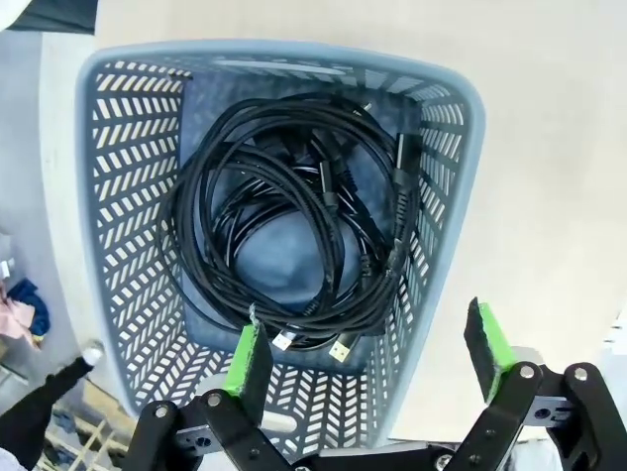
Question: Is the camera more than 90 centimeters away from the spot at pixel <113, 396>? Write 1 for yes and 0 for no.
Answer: 1

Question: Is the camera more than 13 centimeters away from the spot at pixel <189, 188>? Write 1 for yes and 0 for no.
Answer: 1

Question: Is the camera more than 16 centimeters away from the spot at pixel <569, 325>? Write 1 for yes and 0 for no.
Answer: 1

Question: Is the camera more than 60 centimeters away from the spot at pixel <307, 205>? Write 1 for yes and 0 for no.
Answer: 0

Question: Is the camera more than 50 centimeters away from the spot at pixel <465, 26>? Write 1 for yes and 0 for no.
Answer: 0

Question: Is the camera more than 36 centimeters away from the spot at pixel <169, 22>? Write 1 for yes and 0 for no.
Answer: 0

